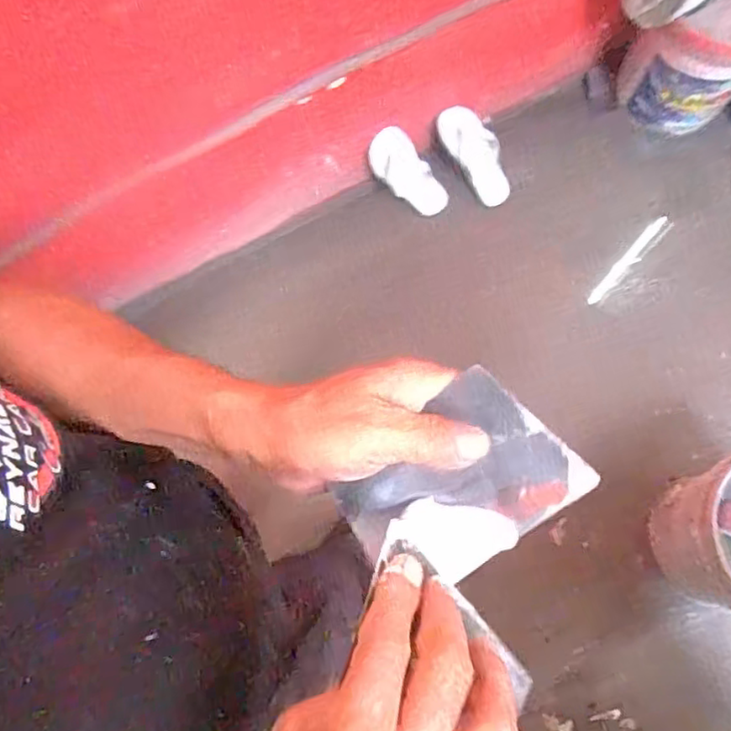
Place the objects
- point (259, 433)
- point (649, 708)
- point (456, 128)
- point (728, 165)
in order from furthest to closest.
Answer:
point (728, 165)
point (456, 128)
point (649, 708)
point (259, 433)

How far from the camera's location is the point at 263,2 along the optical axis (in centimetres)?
96.3

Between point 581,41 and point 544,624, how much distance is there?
1.32 metres

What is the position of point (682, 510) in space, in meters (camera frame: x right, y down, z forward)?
(0.643, 0.294, 1.303)

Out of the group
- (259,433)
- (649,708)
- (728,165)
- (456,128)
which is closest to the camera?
(259,433)

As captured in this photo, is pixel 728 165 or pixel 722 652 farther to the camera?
pixel 728 165

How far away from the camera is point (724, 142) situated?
64.75 inches

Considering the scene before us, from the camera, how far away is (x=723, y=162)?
5.376 feet

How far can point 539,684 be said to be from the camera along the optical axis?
128.9 cm

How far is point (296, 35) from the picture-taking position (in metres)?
1.06

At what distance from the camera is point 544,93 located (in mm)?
1609

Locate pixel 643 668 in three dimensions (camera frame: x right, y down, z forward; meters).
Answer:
(0.552, 0.602, 1.278)

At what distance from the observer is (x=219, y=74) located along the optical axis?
1.03m

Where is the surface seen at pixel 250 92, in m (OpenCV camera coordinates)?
(-0.197, -0.469, 1.103)

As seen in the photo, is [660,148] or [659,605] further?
[660,148]

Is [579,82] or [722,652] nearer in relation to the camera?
[722,652]

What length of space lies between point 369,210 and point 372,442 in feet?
4.49

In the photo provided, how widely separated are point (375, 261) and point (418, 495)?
55.17 inches

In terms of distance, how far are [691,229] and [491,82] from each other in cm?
65.4

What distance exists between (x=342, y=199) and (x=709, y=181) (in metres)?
0.95

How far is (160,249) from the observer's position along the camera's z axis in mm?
1377

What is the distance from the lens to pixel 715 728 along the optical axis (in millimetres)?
1264

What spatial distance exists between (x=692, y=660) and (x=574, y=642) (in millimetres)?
236
